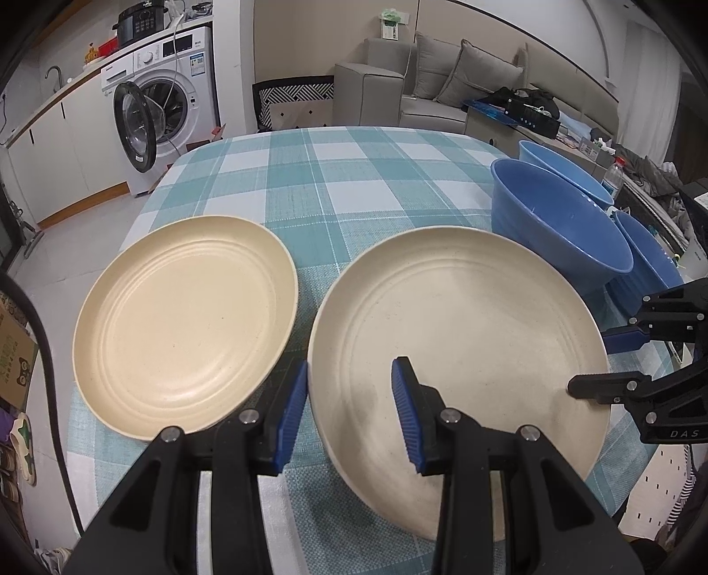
What distance separates the big plate at (460, 319) from the camera? Answer: 17.9 cm
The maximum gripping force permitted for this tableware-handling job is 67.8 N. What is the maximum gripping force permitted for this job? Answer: The maximum permitted gripping force is 67.8 N.
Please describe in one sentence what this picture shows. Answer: The picture shows black and blue robotic gripper fingers over a table with a checked cloth, on which there are two cream-coloured plates and several blue bowls, with a washing machine and a sofa in the background.
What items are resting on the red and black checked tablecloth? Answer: The checked tablecloth is in fact teal and white, and plates and bowls are resting on it.
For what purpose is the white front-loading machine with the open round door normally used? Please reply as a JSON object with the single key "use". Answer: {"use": "washing clothes"}
